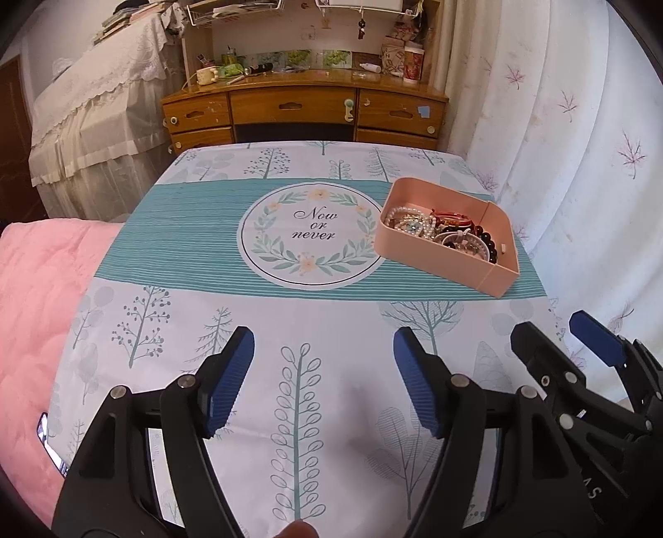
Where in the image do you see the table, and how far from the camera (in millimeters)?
[166,315], 243 millimeters

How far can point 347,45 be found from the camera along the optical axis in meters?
1.004

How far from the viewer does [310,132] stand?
0.920 metres

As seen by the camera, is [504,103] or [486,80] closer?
[504,103]

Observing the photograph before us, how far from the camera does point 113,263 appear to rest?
0.950 ft

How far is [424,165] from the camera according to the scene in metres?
0.466

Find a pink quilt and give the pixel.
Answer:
[37, 315]

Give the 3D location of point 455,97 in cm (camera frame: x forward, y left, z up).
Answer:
(71.4, -48.5, 61.0)

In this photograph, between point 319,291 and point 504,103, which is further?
point 504,103

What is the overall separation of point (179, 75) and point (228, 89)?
481 millimetres

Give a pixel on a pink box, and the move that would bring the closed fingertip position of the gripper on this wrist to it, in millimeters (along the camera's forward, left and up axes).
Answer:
[419, 248], offset (138, -104, 48)

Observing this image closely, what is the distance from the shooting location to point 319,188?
1.292 feet

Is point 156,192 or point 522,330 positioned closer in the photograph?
point 522,330

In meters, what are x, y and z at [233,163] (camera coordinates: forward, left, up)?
(0.457, 0.180, 0.194)

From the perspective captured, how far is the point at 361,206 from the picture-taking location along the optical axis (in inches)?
14.41

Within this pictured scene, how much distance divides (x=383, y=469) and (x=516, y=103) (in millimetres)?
737

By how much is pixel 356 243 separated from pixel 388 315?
0.346 feet

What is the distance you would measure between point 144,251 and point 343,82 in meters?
0.848

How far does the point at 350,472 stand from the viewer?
0.503 feet

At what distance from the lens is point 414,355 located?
0.093 m
